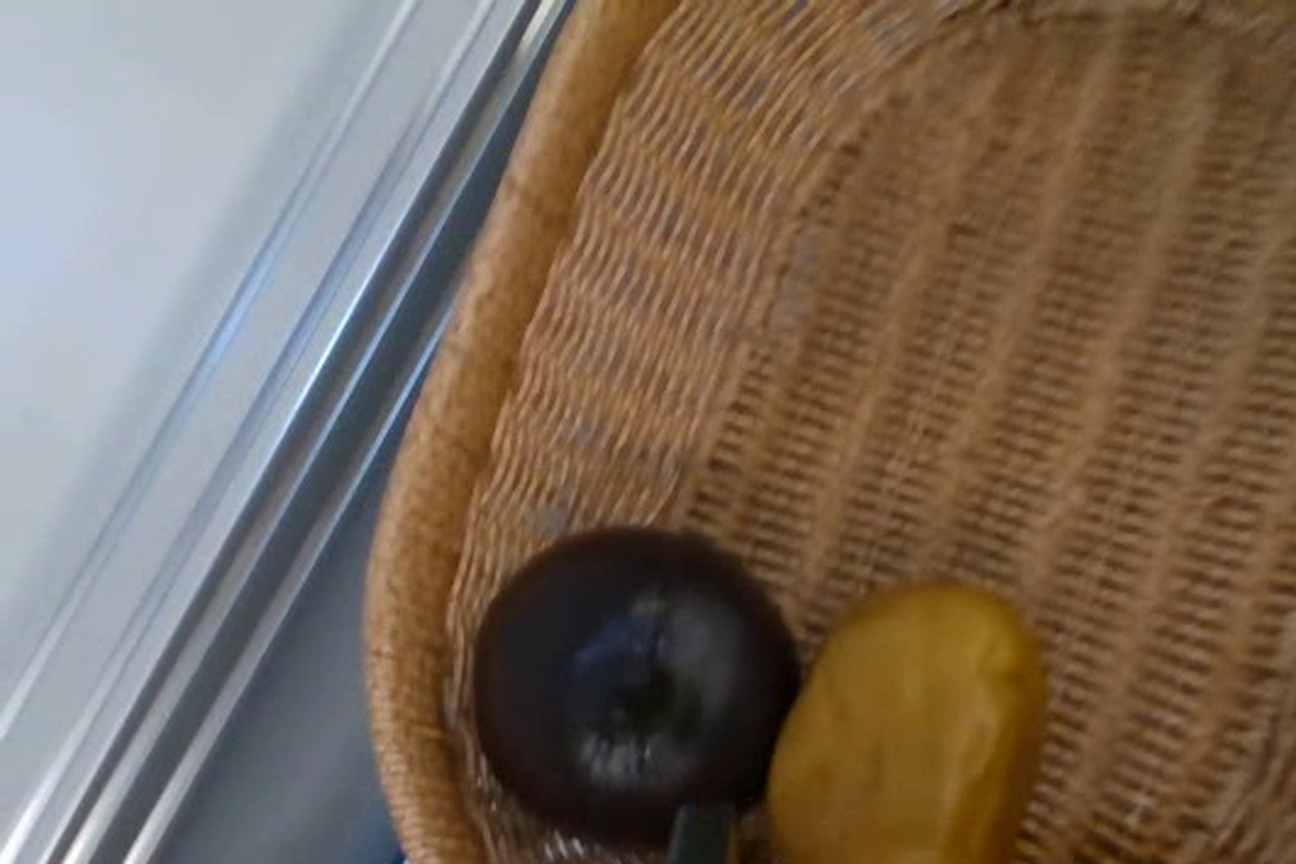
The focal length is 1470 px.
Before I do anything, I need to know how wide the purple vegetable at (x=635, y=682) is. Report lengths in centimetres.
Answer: It's about 7.5 cm across.
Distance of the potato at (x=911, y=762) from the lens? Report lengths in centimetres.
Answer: Estimated at 33.4 cm.
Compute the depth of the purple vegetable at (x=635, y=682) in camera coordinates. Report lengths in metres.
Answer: It's roughly 0.343 m from the lens.
